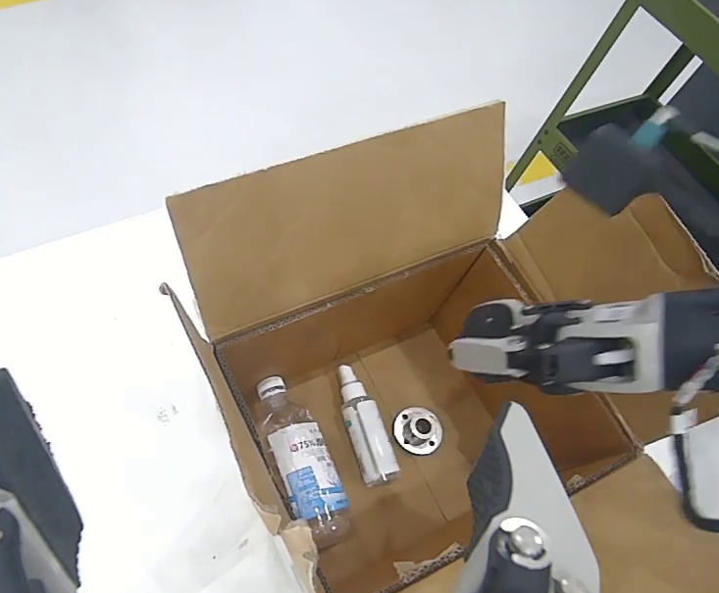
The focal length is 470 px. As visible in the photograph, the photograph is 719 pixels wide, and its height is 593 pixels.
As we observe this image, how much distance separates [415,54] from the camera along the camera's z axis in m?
2.061

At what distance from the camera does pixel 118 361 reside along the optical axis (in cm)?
50.3

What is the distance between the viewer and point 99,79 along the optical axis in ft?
5.227

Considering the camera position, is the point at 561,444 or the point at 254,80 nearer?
the point at 561,444

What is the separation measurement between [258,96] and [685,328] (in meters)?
1.705

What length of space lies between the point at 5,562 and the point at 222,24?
2180 mm

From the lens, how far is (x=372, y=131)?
1762 millimetres

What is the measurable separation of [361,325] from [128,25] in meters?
1.852

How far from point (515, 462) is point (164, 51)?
202.2 centimetres

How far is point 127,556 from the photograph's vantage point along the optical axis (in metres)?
0.400

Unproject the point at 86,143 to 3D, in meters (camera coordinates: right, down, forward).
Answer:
(-0.854, -0.497, 1.434)

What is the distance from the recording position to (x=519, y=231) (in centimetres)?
52.5

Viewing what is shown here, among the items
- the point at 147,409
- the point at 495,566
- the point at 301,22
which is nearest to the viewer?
the point at 495,566

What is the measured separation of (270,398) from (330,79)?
1.638m

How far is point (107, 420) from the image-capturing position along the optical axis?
0.464 m

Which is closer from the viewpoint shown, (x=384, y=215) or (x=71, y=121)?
(x=384, y=215)

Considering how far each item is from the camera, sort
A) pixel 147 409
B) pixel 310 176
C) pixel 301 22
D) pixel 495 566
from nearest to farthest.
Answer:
pixel 495 566
pixel 310 176
pixel 147 409
pixel 301 22

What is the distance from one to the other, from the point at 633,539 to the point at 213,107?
1.686 metres

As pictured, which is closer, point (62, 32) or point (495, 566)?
point (495, 566)

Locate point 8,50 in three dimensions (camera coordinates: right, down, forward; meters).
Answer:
(-1.227, -0.895, 1.571)

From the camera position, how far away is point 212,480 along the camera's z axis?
46.3 cm

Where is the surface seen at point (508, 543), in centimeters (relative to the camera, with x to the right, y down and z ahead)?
(2.8, 4.5, 8.4)

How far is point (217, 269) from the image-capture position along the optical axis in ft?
1.187
